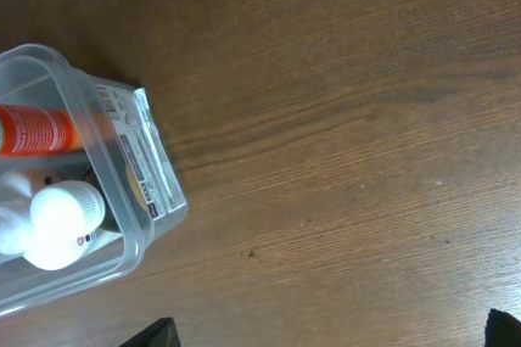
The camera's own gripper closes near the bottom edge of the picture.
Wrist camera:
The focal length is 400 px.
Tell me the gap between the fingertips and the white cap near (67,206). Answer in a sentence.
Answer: The white cap near (67,206) is located 170 millimeters from the end effector's fingertips.
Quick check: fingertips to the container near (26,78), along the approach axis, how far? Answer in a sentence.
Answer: The gripper's remaining advance to be level with the container near (26,78) is 152 millimeters.
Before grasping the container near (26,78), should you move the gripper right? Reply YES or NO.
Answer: NO
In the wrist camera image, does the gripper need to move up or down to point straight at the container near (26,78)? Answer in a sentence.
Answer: Seen from the hand camera, aiming at the container near (26,78) calls for a shift up.
